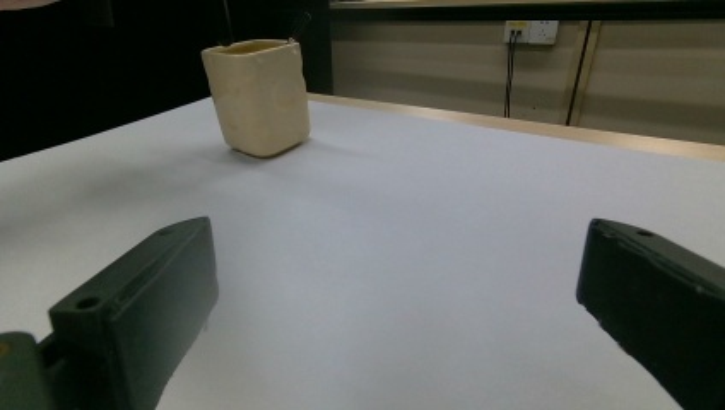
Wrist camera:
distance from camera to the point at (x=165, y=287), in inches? 2.7 in.
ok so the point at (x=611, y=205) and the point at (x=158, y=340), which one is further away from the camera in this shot The point at (x=611, y=205).
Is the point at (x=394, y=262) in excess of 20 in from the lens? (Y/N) N.
